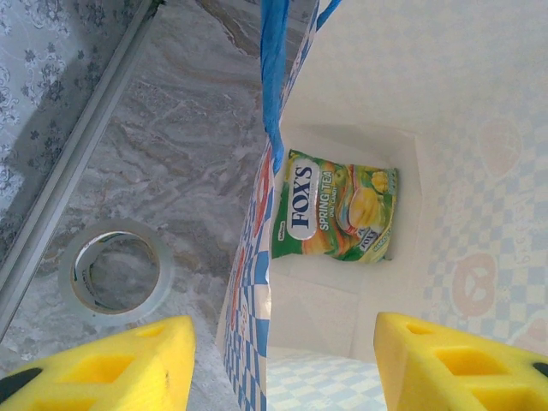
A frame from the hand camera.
Input: Is it wrong to say the green-yellow snack packet at (336, 211) isn't to the left of the tape roll?
Output: No
Input: Suppose the tape roll and the green-yellow snack packet at (336, 211) swapped spots. In the image, which side of the green-yellow snack packet at (336, 211) would the tape roll then be on: right or left?
Output: Right
Input: With y measured upward from the image's bottom edge, which of the green-yellow snack packet at (336, 211) or the tape roll comes first when sorting by y ascending?
Output: The tape roll
Input: A scanner reads this picture one horizontal line at a time, beginning with the bottom line. Which of the green-yellow snack packet at (336, 211) or the tape roll does it reach first?
Output: The tape roll
